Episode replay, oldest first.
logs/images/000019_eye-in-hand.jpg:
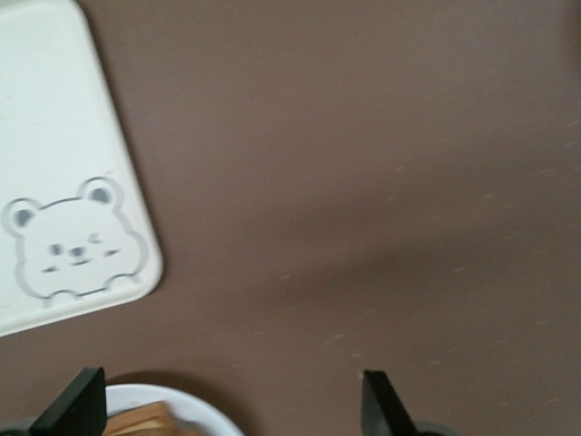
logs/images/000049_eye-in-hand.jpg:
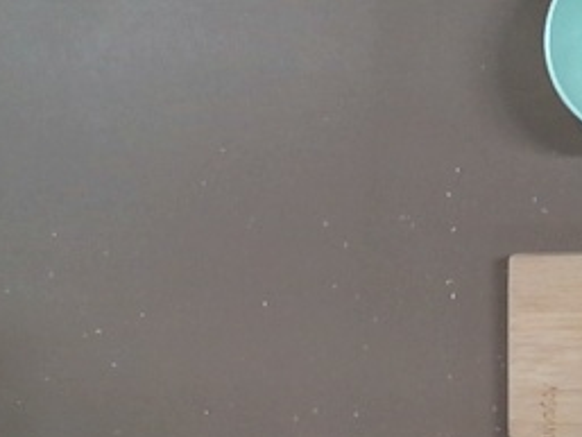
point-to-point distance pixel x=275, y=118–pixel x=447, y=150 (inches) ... 5
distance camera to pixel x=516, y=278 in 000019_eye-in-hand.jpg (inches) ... 16
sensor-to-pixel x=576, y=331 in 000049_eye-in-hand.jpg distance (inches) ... 22
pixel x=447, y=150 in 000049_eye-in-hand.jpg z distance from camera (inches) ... 23
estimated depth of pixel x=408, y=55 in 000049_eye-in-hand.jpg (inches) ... 23
